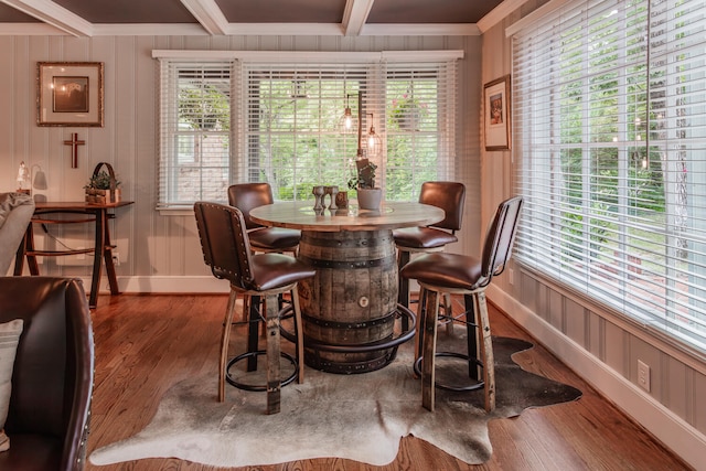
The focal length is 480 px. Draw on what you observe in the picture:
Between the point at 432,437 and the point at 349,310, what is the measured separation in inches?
29.6

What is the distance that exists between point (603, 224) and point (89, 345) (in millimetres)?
2445

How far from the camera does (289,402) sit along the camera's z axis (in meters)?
2.30

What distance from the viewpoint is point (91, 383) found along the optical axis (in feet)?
3.68

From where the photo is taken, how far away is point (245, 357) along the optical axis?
8.63 ft

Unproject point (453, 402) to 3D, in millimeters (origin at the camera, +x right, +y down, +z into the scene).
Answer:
(483, 796, 2295)

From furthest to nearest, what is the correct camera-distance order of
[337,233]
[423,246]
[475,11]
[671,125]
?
[475,11], [423,246], [337,233], [671,125]

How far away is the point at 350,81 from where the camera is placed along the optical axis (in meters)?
4.26

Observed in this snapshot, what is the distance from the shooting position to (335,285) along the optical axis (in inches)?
97.0

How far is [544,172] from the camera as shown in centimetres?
319

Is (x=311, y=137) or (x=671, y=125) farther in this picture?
(x=311, y=137)

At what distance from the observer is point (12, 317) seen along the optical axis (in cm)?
118

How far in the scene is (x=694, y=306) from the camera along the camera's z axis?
191cm

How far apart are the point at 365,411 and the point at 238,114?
2.97 meters

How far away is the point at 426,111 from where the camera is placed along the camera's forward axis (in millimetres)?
4281

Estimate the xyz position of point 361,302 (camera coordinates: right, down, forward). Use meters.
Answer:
(0.04, 0.35, 2.49)

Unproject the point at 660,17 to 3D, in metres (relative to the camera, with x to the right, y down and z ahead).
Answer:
(1.30, -0.93, 2.04)

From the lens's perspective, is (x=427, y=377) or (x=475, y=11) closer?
(x=427, y=377)

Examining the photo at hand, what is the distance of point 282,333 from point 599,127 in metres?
2.01

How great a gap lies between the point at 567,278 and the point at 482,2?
2179 mm

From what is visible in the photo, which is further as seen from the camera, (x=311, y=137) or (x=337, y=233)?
(x=311, y=137)

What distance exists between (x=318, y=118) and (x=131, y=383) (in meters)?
2.68

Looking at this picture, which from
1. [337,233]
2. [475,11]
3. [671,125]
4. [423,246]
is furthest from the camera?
[475,11]
